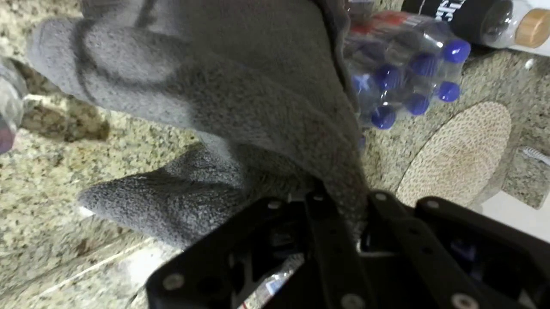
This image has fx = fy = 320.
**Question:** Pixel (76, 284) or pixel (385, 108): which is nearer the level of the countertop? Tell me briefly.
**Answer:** Pixel (76, 284) is lower.

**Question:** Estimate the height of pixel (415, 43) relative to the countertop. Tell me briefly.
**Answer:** It's 0.139 m up.

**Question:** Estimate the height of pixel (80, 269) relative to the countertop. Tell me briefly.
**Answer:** It's 0.060 m up.

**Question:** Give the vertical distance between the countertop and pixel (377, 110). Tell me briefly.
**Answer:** Its height is 0.124 m.

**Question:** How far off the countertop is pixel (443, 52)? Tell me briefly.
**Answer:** Its height is 0.174 m.

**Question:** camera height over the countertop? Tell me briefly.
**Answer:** The camera is at 0.458 m.

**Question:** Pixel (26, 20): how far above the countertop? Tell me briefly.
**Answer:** It's 0.000 m up.

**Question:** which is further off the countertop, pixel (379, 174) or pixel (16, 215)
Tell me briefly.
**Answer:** It's pixel (379, 174).

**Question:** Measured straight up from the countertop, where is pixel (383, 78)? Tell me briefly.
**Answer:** It's 0.148 m up.

